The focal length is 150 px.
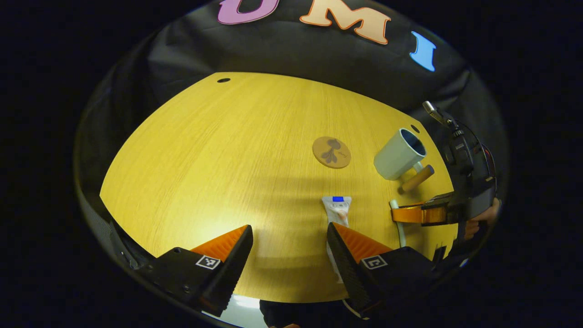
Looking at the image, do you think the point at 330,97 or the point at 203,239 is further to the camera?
the point at 330,97

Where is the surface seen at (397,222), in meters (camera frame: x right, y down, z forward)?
(0.199, 0.115, 0.202)

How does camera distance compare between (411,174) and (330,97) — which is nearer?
(411,174)

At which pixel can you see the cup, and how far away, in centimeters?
[399,155], 20.5 centimeters

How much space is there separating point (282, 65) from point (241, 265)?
2.272ft

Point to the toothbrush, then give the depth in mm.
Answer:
(400, 223), 198 mm

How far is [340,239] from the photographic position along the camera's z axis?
0.109 m

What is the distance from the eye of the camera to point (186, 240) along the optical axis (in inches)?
5.76

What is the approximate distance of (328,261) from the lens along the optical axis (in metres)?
0.166

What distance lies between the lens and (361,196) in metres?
0.236

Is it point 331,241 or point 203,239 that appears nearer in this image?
point 331,241

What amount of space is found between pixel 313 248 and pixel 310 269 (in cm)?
3.7

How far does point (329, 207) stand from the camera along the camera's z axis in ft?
0.662

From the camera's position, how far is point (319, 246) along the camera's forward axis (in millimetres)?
179

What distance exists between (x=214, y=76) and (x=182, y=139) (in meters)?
0.476

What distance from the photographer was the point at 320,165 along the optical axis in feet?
0.863

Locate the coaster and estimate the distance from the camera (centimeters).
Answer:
(331, 152), 28.2 centimeters

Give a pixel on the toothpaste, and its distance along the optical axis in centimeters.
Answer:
(337,208), 19.6 centimeters

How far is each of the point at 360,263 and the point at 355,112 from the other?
1.543 feet

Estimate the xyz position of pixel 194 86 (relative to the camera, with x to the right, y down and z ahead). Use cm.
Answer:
(-39.1, -37.8, 40.0)

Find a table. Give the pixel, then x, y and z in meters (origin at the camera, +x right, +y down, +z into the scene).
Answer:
(205, 159), at (-0.156, -0.019, 0.231)

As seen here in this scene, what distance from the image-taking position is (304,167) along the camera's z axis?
10.02 inches
